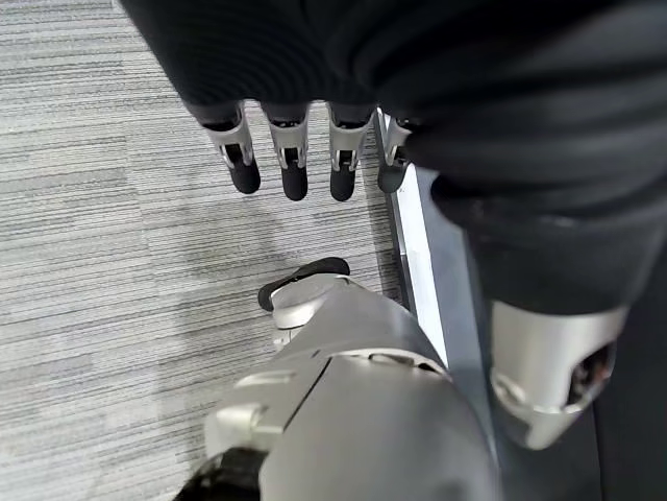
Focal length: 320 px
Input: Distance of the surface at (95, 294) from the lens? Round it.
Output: 54cm.
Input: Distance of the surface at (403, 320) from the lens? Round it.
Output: 18cm.
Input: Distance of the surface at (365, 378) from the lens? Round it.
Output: 12cm.
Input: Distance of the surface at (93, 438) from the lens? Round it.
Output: 54cm.
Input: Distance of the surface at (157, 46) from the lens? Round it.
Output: 8cm.
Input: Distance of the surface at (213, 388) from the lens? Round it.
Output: 59cm.
